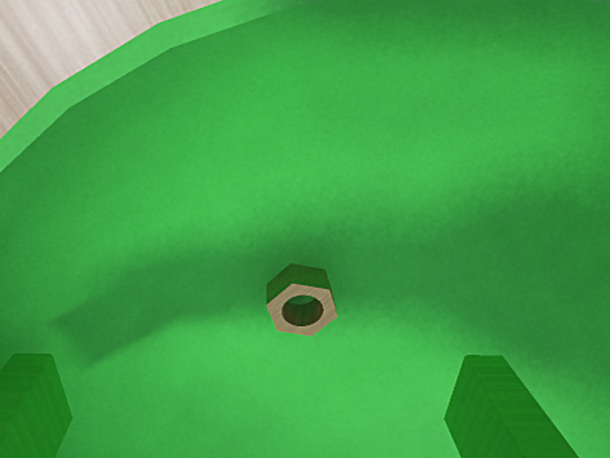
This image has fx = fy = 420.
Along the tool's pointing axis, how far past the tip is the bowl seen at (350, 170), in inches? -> ~1.2 in
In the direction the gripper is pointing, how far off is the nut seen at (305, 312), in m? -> ~0.031 m
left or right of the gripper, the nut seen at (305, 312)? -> right
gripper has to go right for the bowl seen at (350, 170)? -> yes
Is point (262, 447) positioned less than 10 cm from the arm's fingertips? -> yes
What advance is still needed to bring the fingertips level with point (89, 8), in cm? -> ~3.4 cm
